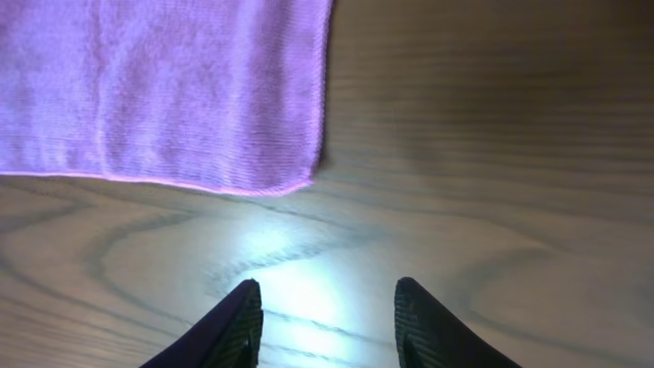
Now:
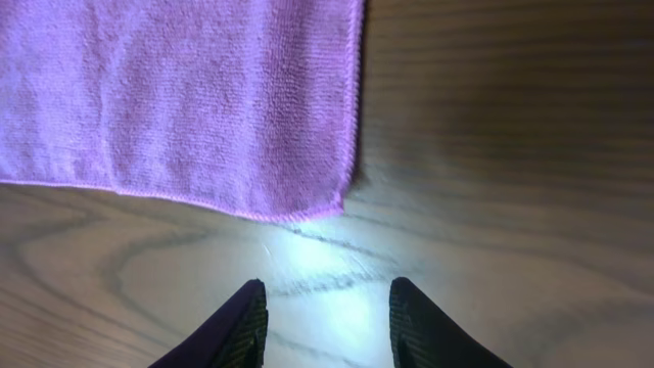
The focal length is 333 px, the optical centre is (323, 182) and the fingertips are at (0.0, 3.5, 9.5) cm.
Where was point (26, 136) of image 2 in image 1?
[18, 129]
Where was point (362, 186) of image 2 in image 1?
[327, 166]
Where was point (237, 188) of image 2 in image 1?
[222, 169]
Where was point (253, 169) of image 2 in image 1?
[237, 150]
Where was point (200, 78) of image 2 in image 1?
[193, 77]
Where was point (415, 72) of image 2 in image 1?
[369, 73]
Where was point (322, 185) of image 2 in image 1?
[295, 164]
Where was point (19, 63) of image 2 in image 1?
[19, 63]
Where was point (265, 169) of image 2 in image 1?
[247, 150]
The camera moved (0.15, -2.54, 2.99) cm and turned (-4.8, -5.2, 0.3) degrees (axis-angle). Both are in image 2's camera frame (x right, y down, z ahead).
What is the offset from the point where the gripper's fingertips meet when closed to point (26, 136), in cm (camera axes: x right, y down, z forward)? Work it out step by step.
Same point in image 1: (18, 129)
Lens distortion: small
With the camera's turn undone = (18, 129) rotated by (4.8, 5.2, -0.3) degrees = (65, 106)
Disparity in x = 65 - 26 = 39 px
Pixels from centre = 65 - 323 = -258 px
Depth = (focal length * move right - pixels from centre * move ahead) / disparity = (333 * 0.15 - (-258) * 2.99) / 39 = (49.95 - (-771.42)) / 39 = 821.37 / 39 = 21.1 cm
Right of the camera ~ -19.1 cm
Down from the camera ~ -3.0 cm
Offset = (right, down, depth) - fingertips = (-19.1, -3.0, 21.1) - (0.0, 3.5, 9.5) = (-19.1, -6.5, 11.6) cm
Between the fingers? no
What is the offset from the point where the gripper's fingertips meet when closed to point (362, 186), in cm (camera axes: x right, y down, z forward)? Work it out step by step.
Same point in image 1: (327, 166)
Lens distortion: small
With the camera's turn undone = (327, 166) rotated by (4.8, 5.2, -0.3) degrees = (357, 138)
Disparity in y = 138 - 186 = -48 px
Pixels from centre = 138 - 182 = -44 px
Depth = (focal length * move down - pixels from centre * move ahead) / disparity = (333 * (-2.54) - (-44) * 2.99) / (-48) = (-845.82 - (-131.56)) / (-48) = -714.26 / (-48) = 14.9 cm
Right of the camera = (x - centre x) * depth / focal length = (362 - 323) * 14.9 / 333 = 1.7 cm
Down from the camera = (y - centre y) * depth / focal length = (186 - 182) * 14.9 / 333 = 0.2 cm
Offset = (right, down, depth) - fingertips = (1.7, 0.2, 14.9) - (0.0, 3.5, 9.5) = (1.7, -3.3, 5.4) cm
Between the fingers? no
